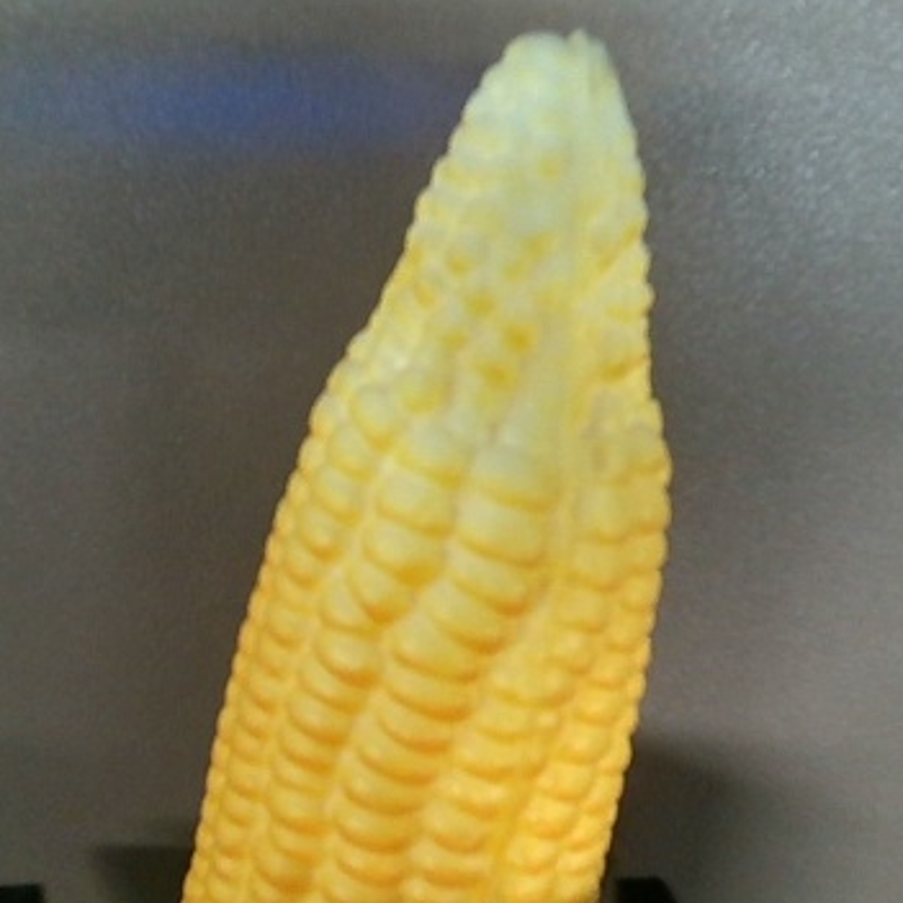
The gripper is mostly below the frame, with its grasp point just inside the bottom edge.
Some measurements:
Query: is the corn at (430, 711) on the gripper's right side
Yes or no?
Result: yes
